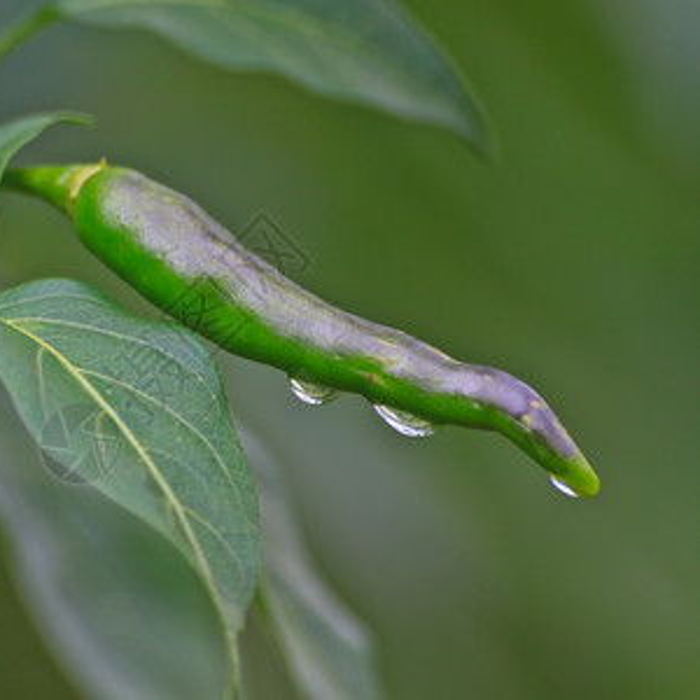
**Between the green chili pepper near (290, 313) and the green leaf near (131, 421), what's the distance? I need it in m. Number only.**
0.019

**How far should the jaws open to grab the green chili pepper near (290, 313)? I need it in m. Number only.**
0.008

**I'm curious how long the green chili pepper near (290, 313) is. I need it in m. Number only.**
0.065

